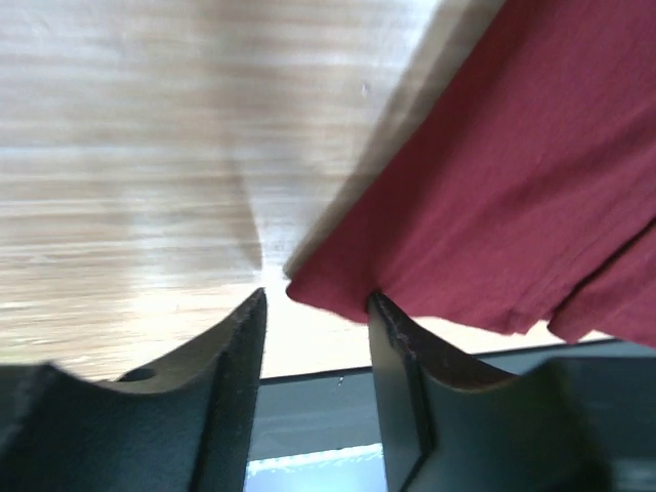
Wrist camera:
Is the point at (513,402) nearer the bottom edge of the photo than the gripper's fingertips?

yes

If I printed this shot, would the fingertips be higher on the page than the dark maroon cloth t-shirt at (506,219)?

no

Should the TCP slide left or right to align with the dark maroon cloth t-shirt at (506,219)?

right

